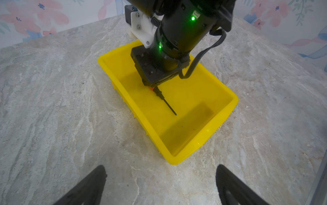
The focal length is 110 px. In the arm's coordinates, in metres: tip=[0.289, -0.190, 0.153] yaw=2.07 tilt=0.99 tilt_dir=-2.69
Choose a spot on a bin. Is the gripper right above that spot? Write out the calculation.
Bin: pixel (219, 115)
Spot straight below the gripper: (155, 172)
Gap right in the picture ≈ 0.108 m
Gap up in the picture ≈ 0.080 m
Picture right, in the arm's axes = (cos(yaw), sin(yaw)) = (cos(2.07), sin(2.07)) = (-0.479, 0.878)
Picture up, in the arm's axes = (-sin(yaw), cos(yaw)) = (-0.878, -0.479)
Move = gap right × picture right + gap up × picture up = 0.108 × (-0.479, 0.878) + 0.080 × (-0.878, -0.479) = (-0.122, 0.057) m
Target = tip + move = (0.289, -0.190) + (-0.122, 0.057) = (0.167, -0.133) m
Length of the move = √((-0.122)² + 0.057²) = 0.135 m
Lined up (within 0.02 m)? 0.135 ≥ 0.02, so no
